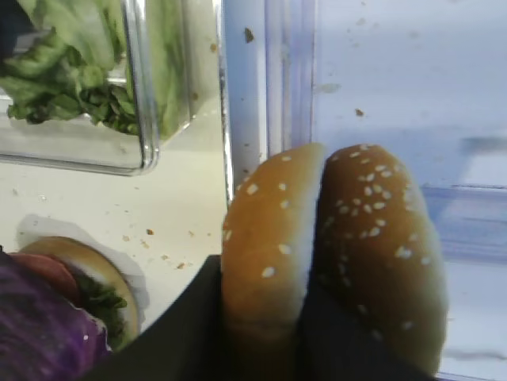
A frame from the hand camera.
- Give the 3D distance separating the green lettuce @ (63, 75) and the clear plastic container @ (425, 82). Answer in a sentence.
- The clear plastic container @ (425, 82) lies at a distance from the green lettuce @ (63, 75) of about 6.5 inches.
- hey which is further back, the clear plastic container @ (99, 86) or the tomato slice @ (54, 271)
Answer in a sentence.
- Of the clear plastic container @ (99, 86) and the tomato slice @ (54, 271), the more remote from the camera is the tomato slice.
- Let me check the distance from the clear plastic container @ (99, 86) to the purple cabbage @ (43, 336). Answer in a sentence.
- The distance of the clear plastic container @ (99, 86) from the purple cabbage @ (43, 336) is about 5.3 inches.
